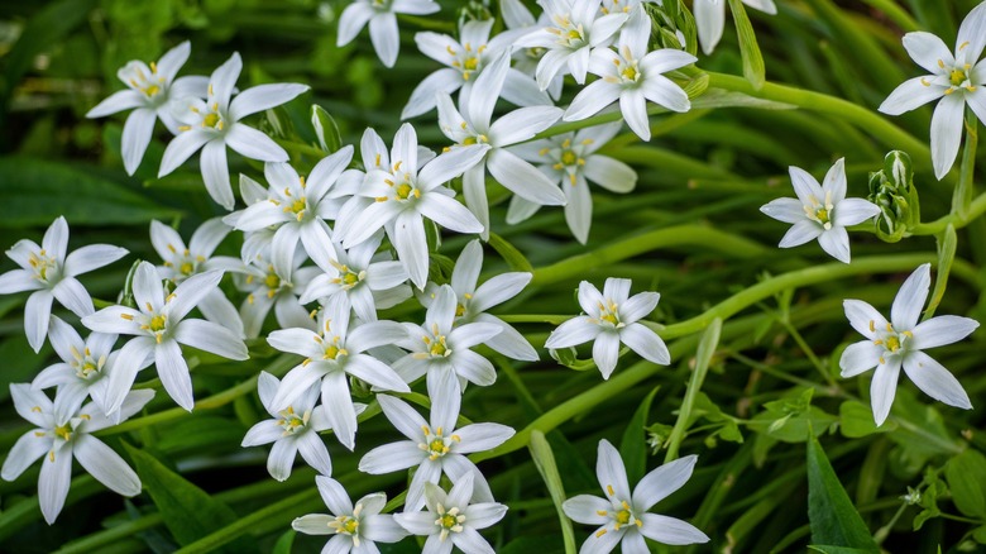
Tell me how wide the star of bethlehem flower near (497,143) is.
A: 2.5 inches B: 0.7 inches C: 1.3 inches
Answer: C
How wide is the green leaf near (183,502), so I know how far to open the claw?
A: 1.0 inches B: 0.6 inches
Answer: B
